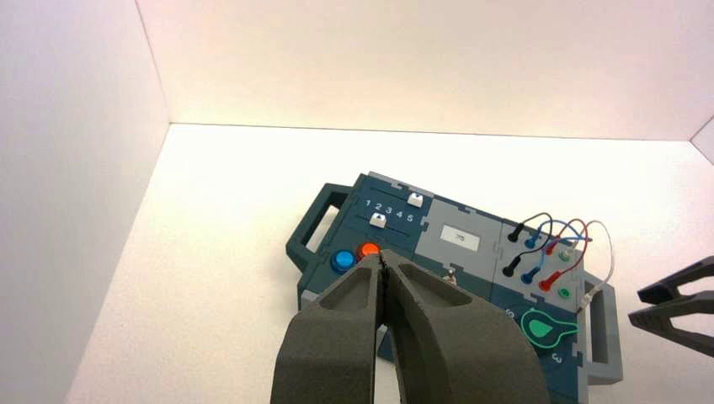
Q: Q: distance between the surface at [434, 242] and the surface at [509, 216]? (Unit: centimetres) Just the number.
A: 22.9
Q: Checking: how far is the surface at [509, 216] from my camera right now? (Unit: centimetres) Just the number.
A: 62.6
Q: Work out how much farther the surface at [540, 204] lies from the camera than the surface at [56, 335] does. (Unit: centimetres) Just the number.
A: 27.2
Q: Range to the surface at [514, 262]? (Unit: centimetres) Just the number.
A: 43.5
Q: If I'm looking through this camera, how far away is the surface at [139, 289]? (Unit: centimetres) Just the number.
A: 48.1
